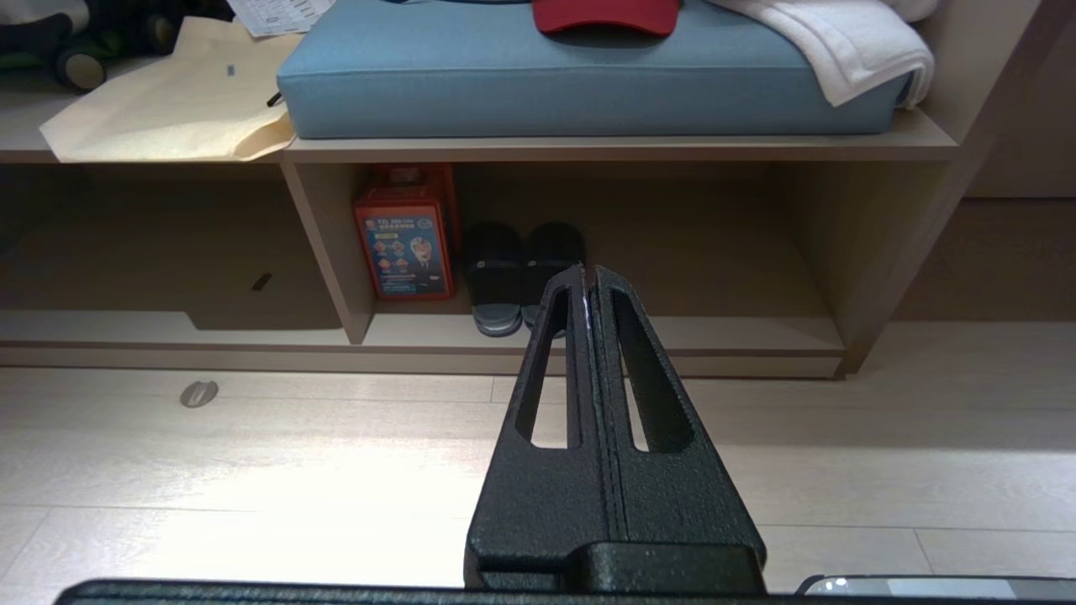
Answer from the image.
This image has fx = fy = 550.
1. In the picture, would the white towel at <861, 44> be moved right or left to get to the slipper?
left
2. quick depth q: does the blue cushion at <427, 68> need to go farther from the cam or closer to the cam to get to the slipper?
farther
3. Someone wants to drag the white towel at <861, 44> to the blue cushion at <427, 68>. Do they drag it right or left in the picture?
left
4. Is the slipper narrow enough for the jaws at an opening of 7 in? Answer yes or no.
yes
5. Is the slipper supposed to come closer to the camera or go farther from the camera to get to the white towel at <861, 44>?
closer
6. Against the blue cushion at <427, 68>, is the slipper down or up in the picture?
down
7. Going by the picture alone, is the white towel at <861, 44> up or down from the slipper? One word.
up
